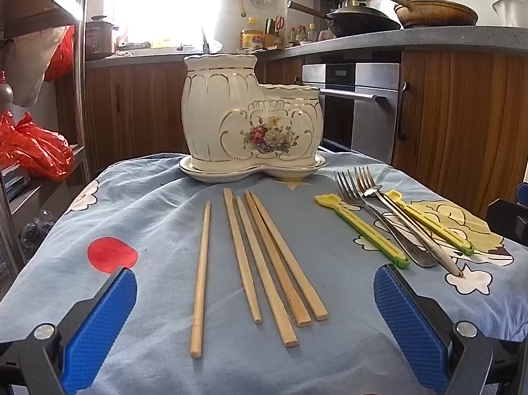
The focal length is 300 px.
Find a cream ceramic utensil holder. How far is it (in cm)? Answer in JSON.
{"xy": [251, 117], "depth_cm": 31.6}
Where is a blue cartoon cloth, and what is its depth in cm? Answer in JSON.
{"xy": [160, 353], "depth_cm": 12.2}
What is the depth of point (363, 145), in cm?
85.8
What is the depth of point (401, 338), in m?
0.084
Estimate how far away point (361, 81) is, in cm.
81.9
